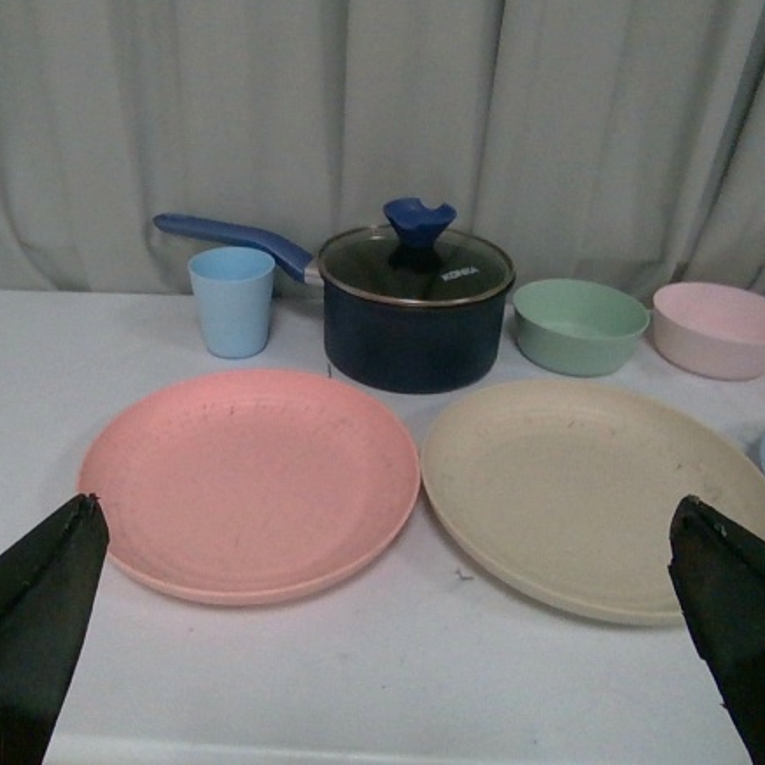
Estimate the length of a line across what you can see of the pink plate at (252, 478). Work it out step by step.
Actual span ≈ 21.9 cm
Edge pixels: (77, 487), (419, 487)
Span in the image = 419 - 77 = 342 px
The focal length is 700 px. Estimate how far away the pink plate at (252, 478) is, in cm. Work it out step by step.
Distance from the camera = focal length * actual span / span in the image = 700 * 21.9 / 342 = 44.8 cm
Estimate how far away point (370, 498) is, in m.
0.464
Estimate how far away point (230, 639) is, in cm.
38.2
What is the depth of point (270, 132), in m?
0.630
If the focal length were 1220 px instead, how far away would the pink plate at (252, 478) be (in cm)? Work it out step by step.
Distance from the camera = focal length * actual span / span in the image = 1220 * 21.9 / 342 = 78.1 cm
